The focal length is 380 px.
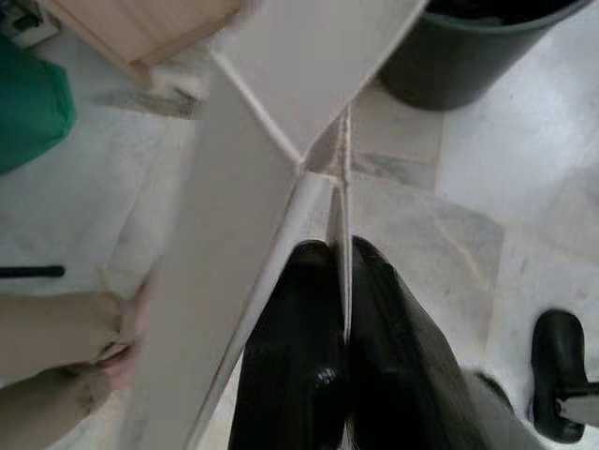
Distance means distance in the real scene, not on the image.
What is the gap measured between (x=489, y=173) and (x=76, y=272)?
2.823 ft

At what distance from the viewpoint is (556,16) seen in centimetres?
39.4

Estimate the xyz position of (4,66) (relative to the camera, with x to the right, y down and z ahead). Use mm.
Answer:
(-593, -317, 750)

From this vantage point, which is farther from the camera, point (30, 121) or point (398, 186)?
point (30, 121)

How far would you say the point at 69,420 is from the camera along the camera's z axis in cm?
58.2

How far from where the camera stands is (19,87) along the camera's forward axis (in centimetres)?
76.4

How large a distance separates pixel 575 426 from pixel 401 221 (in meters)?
0.39

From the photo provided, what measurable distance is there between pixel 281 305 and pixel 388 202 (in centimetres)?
62.9

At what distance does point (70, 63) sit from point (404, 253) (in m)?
0.83

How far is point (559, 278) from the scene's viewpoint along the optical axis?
61.1 centimetres

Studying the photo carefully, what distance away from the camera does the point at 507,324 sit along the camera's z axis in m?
0.61

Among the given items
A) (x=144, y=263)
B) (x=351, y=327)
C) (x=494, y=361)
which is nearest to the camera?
(x=351, y=327)

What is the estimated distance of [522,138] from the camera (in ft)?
2.13

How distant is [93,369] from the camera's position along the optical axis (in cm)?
64.2

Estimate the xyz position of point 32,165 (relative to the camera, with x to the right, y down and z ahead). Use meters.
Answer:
(-0.612, -0.136, 0.853)

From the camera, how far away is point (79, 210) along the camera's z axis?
83.0cm

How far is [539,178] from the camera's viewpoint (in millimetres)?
635

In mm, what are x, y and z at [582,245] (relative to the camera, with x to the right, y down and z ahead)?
(461, 32, 613)

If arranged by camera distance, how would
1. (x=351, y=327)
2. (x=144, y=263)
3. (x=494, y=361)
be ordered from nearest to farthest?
(x=351, y=327) < (x=494, y=361) < (x=144, y=263)

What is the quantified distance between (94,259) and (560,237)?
901 millimetres

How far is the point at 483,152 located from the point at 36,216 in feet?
3.08

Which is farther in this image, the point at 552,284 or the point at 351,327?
the point at 552,284

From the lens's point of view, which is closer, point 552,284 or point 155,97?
point 552,284
